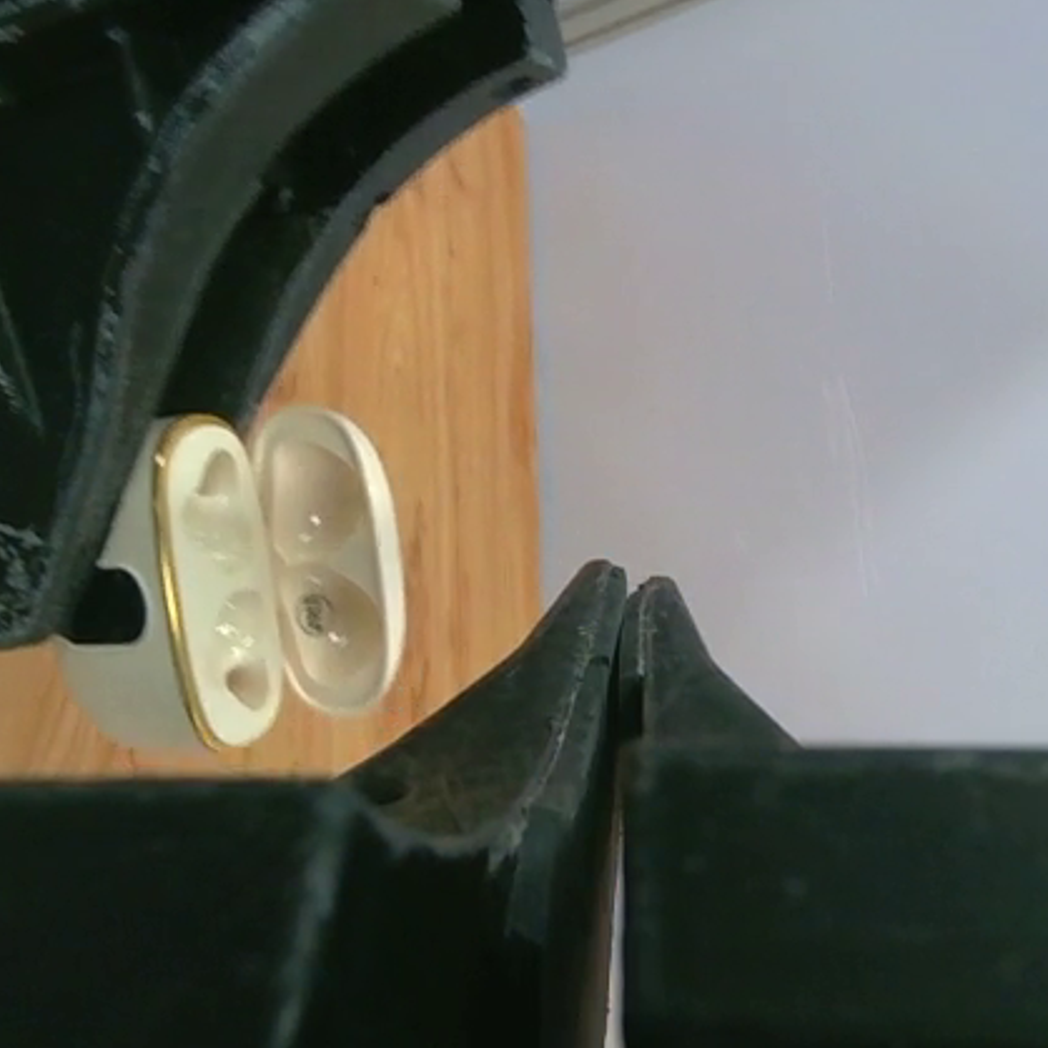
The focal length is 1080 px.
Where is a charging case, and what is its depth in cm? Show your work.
Pixel: (254, 530)
Edges: (213, 419), (244, 746)
Apparent size = √((244 - 213)² + (746 - 419)²) = 328 px
Physical size ≈ 5.2 cm
Depth = focal length × physical size / apparent size = 1080 × 5.2 / 328 = 17.1 cm
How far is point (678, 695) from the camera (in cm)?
9.7
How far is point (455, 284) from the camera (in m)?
0.740
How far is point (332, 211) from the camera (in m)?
0.171
